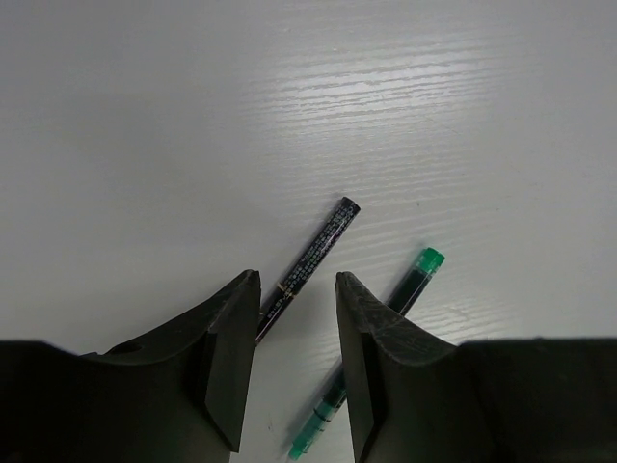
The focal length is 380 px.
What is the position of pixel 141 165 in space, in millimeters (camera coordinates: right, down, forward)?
(-72, -30, 159)

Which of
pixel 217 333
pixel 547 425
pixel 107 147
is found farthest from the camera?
pixel 107 147

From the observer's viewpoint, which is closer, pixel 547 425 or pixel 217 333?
pixel 547 425

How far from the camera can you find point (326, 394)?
0.572 feet

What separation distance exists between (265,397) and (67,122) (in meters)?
0.15

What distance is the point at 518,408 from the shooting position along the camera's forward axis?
0.03 m

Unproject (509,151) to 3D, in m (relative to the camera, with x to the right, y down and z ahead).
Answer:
(0.094, -0.040, 0.178)

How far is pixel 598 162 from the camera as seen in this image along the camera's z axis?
0.605ft

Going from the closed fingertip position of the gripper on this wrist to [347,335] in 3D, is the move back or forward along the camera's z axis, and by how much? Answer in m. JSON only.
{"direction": "back", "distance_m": 0.042}

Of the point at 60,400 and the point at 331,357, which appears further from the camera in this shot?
the point at 331,357

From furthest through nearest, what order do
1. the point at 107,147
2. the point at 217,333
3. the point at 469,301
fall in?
1. the point at 469,301
2. the point at 107,147
3. the point at 217,333

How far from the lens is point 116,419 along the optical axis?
49 millimetres

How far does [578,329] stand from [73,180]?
248 millimetres

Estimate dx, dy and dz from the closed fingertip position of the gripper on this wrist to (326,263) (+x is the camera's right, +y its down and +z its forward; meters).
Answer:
(0.013, -0.004, 0.022)

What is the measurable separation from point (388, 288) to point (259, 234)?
0.06m

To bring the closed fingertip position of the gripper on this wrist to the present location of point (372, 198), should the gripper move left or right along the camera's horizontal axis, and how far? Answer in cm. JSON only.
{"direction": "right", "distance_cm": 3.4}

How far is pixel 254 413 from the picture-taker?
0.17 m

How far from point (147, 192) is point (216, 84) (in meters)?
0.05

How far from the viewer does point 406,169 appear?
17.3 centimetres

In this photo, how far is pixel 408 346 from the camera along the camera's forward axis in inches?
2.91

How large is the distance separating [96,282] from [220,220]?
0.06 metres

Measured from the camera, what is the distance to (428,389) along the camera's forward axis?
0.04 m

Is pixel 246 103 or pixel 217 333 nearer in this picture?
pixel 217 333

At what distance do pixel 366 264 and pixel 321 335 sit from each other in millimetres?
39

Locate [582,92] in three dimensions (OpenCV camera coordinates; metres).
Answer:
(0.131, -0.070, 0.181)

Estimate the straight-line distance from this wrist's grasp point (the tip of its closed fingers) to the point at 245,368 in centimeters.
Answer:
4.2

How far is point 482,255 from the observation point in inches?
7.12
